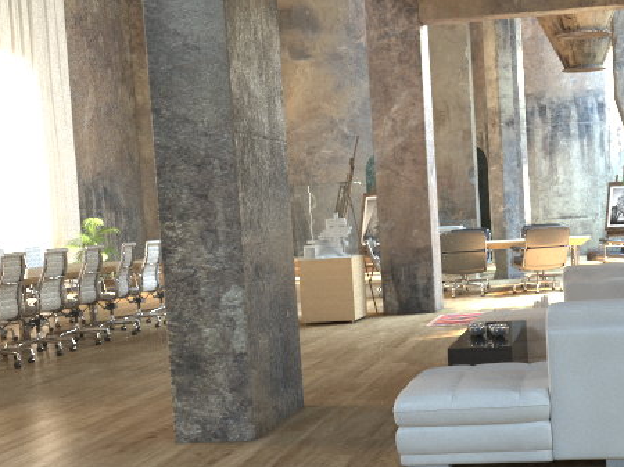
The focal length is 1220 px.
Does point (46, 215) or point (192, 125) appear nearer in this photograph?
point (192, 125)

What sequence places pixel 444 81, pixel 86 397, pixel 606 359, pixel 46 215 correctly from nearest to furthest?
pixel 606 359, pixel 86 397, pixel 444 81, pixel 46 215

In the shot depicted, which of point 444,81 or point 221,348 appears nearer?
point 221,348

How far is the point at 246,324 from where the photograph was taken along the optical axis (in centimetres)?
647

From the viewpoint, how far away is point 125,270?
13.9 meters

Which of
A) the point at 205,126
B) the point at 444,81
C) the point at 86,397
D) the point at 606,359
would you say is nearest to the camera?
the point at 606,359

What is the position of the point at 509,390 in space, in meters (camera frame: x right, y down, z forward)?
(0.87, 0.69, 5.26)

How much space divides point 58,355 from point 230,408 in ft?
18.6

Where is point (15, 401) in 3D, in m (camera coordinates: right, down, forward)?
(-2.08, 1.19, 8.76)

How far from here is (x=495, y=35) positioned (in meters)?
19.7

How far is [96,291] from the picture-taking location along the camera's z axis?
13.1 m

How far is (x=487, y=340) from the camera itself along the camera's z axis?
23.7 ft

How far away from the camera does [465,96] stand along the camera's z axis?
68.1ft

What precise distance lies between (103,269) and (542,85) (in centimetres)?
1555

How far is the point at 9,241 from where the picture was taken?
873 inches

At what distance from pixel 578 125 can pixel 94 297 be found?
1621 cm

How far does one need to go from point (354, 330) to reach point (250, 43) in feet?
19.5

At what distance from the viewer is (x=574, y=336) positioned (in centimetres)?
515

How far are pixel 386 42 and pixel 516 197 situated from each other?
656cm

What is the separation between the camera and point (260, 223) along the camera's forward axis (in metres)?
6.84

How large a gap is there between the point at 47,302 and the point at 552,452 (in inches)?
301

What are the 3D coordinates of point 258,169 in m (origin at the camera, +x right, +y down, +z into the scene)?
(-0.29, -0.35, 6.88)

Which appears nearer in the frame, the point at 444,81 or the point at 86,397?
the point at 86,397
